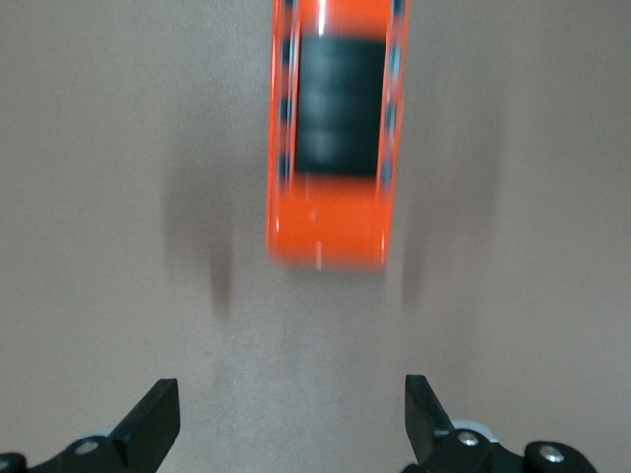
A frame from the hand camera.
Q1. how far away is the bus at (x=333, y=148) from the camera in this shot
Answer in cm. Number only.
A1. 13.0

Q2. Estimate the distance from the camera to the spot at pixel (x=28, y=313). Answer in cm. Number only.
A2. 17.5

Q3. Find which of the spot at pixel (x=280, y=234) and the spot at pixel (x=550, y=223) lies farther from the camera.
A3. spot at pixel (x=550, y=223)

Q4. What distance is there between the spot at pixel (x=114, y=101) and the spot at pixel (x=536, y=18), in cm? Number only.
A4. 18.6

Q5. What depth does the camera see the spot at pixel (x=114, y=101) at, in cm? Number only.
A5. 16.3

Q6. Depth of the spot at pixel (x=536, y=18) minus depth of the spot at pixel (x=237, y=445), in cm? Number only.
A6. -2.5

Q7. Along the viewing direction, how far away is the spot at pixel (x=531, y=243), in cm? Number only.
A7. 18.1

